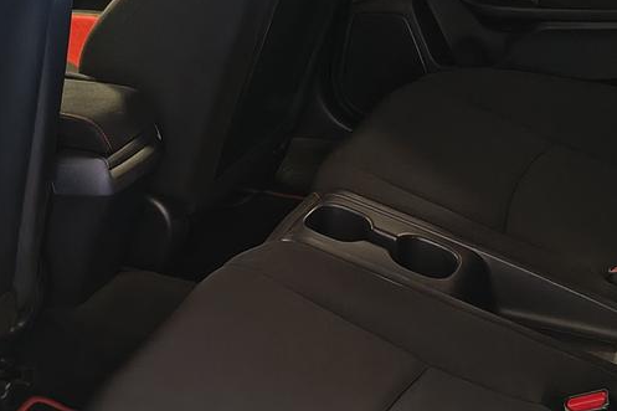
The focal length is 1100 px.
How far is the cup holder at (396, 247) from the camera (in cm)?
127.0
